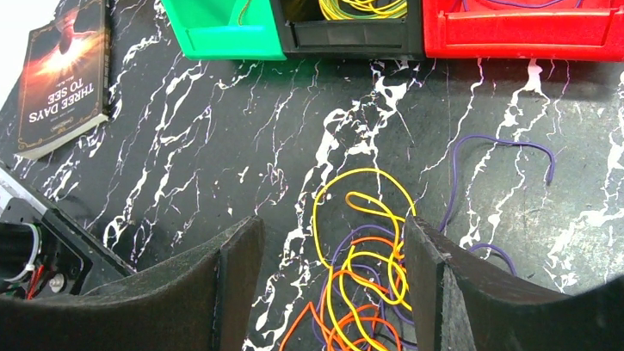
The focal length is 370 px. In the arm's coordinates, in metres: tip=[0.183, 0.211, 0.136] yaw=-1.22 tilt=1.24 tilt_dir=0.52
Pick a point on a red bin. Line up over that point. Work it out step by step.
Red bin: at (590, 32)
Spot straight below the gripper: (415, 257)
Offset right in the image ~ 0.121 m
Offset up in the image ~ 0.115 m
Image right, in the arm's axes = (cos(yaw), sin(yaw)) = (cos(-1.22), sin(-1.22)) = (0.344, -0.939)
Image up, in the arm's axes = (-sin(yaw), cos(yaw)) = (0.939, 0.344)
Move = offset right * image right + offset up * image up = 0.121 * (0.344, -0.939) + 0.115 * (0.939, 0.344) = (0.150, -0.074) m
Target = tip + move = (0.183, 0.211) + (0.150, -0.074) = (0.333, 0.137) m
Distance to move = sqrt(0.150**2 + (-0.074)**2) = 0.167 m
Already lined up (within 0.02 m)? 0.167 >= 0.02, so no
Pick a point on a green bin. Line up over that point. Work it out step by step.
Green bin: at (217, 4)
Spot straight below the gripper: (415, 257)
Offset right in the image ~ -0.179 m
Offset up in the image ~ 0.259 m
Image right, in the arm's axes = (cos(yaw), sin(yaw)) = (cos(-1.22), sin(-1.22)) = (0.344, -0.939)
Image up, in the arm's axes = (-sin(yaw), cos(yaw)) = (0.939, 0.344)
Move = offset right * image right + offset up * image up = -0.179 * (0.344, -0.939) + 0.259 * (0.939, 0.344) = (0.182, 0.257) m
Target = tip + move = (0.183, 0.211) + (0.182, 0.257) = (0.365, 0.468) m
Distance to move = sqrt(0.182**2 + 0.257**2) = 0.315 m
Already lined up (within 0.02 m)? 0.315 >= 0.02, so no
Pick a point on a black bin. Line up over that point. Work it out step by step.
Black bin: at (384, 38)
Spot straight below the gripper: (415, 257)
Offset right in the image ~ -0.001 m
Offset up in the image ~ 0.151 m
Image right, in the arm's axes = (cos(yaw), sin(yaw)) = (cos(-1.22), sin(-1.22)) = (0.344, -0.939)
Image up, in the arm's axes = (-sin(yaw), cos(yaw)) = (0.939, 0.344)
Move = offset right * image right + offset up * image up = -0.001 * (0.344, -0.939) + 0.151 * (0.939, 0.344) = (0.141, 0.053) m
Target = tip + move = (0.183, 0.211) + (0.141, 0.053) = (0.324, 0.264) m
Distance to move = sqrt(0.141**2 + 0.053**2) = 0.151 m
Already lined up (within 0.02 m)? 0.151 >= 0.02, so no
